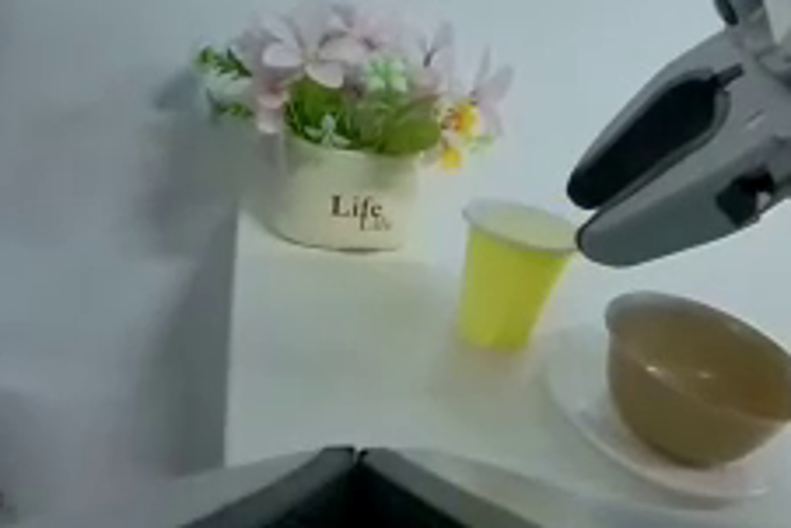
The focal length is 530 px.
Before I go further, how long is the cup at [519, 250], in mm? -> 91 mm
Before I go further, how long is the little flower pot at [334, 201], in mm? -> 114 mm
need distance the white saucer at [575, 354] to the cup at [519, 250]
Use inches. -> 3 in
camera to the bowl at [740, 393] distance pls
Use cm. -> 25 cm
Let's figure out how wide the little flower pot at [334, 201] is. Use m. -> 0.07 m
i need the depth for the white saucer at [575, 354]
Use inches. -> 12 in
